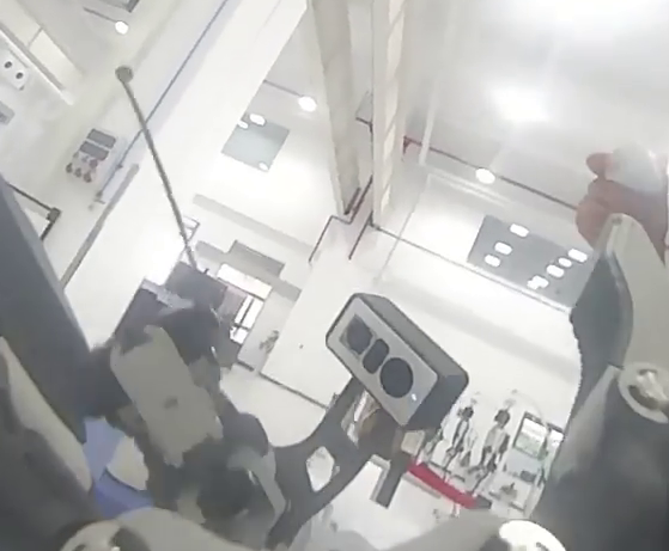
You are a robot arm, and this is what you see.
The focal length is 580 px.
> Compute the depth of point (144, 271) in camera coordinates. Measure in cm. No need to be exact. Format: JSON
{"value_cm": 562}
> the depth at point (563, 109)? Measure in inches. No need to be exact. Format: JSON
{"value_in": 348}
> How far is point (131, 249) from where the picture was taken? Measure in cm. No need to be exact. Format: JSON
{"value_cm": 523}
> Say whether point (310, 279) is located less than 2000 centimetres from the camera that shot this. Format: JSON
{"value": true}
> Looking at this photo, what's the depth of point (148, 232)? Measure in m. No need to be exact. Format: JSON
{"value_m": 5.39}
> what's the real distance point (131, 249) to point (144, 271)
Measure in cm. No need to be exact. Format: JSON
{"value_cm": 44}
